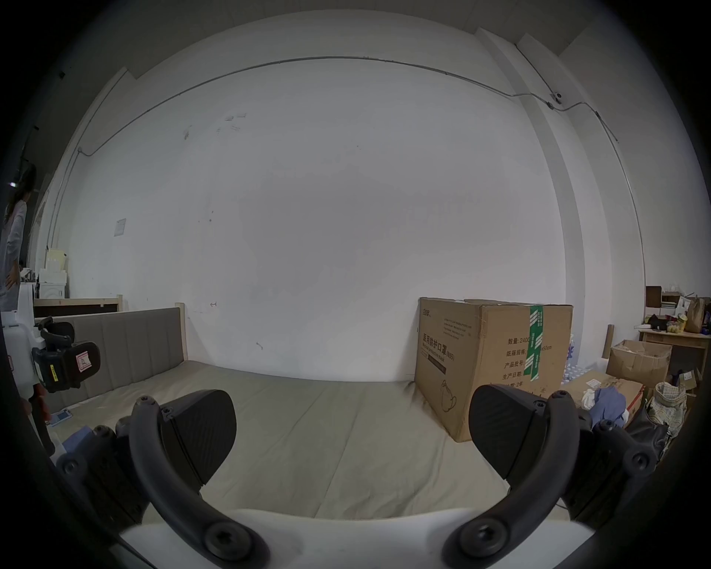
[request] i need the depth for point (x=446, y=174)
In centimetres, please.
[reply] Approximately 117.8 cm
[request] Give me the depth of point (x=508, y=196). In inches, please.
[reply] Approximately 46.4 in
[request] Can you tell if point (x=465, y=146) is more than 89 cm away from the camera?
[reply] Yes
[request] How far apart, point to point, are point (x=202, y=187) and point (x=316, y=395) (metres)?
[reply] Approximately 1.553 m
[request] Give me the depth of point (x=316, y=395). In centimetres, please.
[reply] Approximately 92.4 cm
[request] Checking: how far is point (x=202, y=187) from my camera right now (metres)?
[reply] Approximately 1.139 m
